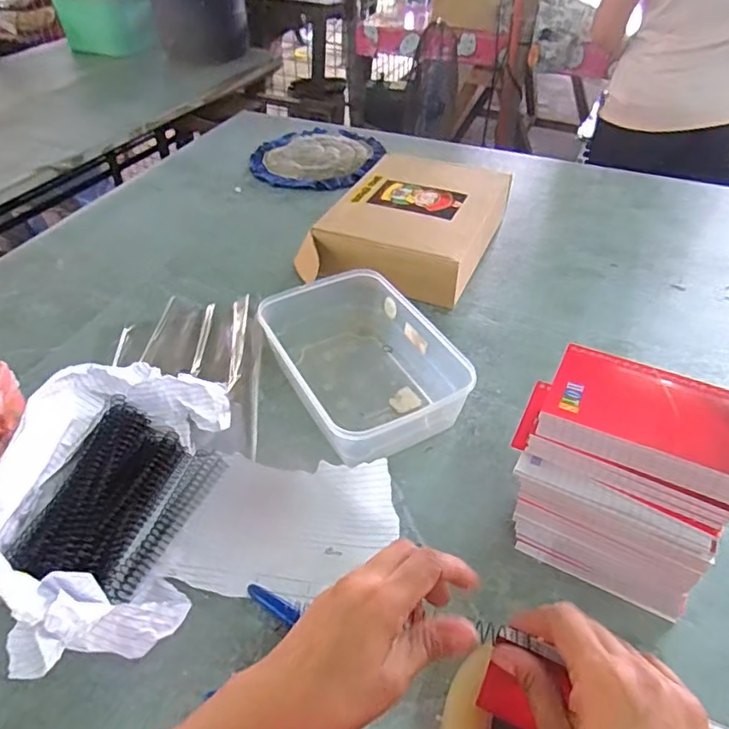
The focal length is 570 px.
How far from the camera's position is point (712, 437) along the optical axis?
363 mm

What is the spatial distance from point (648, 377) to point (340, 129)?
3.256ft

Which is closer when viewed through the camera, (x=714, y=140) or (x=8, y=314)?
(x=8, y=314)

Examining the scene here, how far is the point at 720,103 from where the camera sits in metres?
1.438

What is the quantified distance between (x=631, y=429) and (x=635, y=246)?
0.593 m

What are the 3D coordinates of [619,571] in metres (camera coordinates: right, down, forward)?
(0.197, 0.160, 0.439)

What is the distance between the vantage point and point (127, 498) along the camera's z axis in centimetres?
49.2

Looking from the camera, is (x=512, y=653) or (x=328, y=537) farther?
(x=328, y=537)

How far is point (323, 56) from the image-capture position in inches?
95.45

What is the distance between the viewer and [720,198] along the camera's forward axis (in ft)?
3.247

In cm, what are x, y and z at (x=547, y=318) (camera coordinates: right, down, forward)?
(23.8, -6.0, 74.3)

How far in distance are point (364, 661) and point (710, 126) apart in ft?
5.487

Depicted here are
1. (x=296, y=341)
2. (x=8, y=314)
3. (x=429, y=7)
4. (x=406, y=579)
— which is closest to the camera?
(x=406, y=579)

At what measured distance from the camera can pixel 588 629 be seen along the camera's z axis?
0.924ft

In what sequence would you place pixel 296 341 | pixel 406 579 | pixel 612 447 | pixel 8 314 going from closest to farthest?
pixel 406 579, pixel 612 447, pixel 296 341, pixel 8 314

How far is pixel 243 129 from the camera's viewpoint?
1.220 meters

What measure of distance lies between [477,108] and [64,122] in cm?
137.2

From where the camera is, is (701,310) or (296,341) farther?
(701,310)

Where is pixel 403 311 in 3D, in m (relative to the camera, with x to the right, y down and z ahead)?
(0.045, -0.062, 0.658)

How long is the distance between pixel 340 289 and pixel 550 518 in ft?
1.206

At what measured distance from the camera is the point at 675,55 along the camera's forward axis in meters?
1.383

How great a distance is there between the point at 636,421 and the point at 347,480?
0.255 metres

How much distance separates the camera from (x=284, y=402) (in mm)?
632
